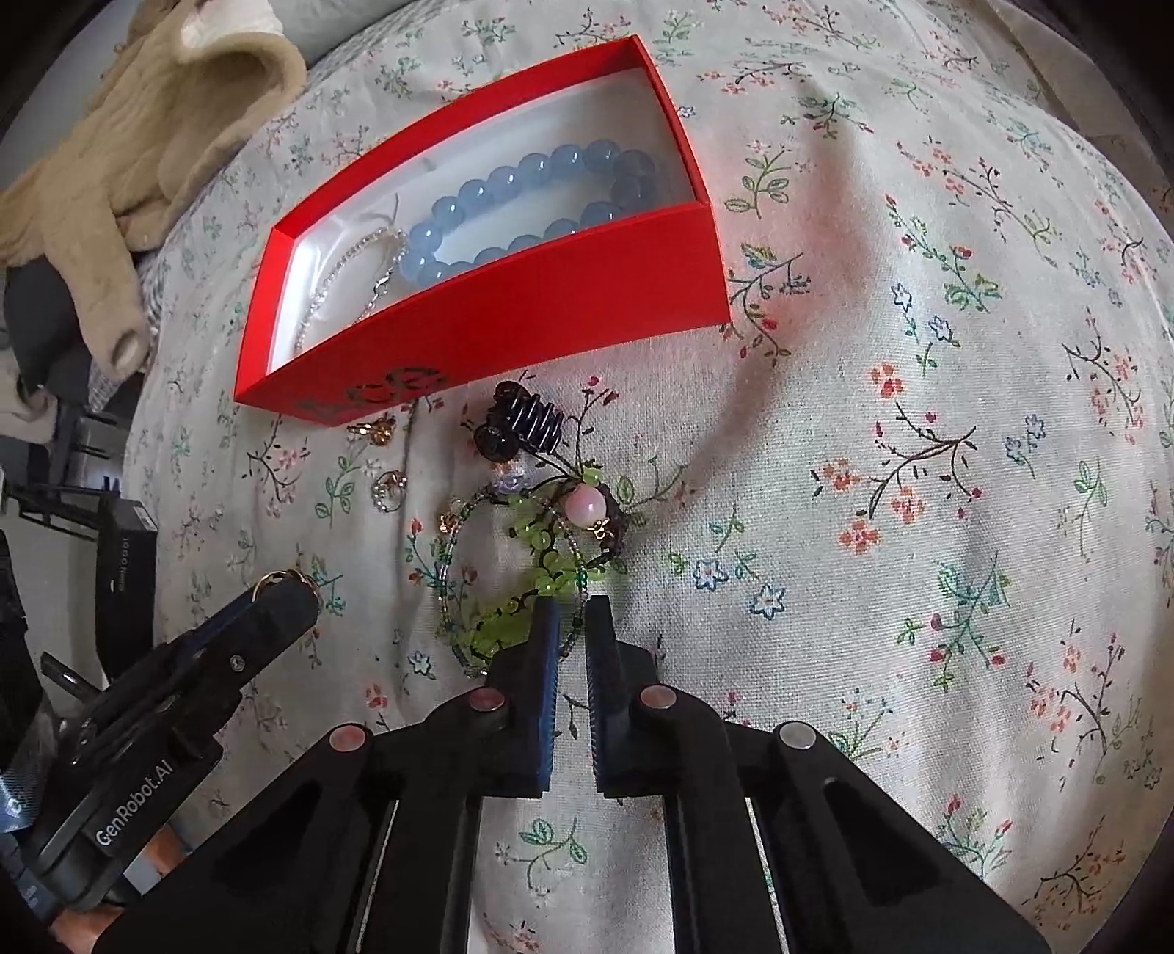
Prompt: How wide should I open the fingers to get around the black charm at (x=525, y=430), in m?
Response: Approximately 0.024 m.

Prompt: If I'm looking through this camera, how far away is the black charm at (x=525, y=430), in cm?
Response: Depth: 12.9 cm.

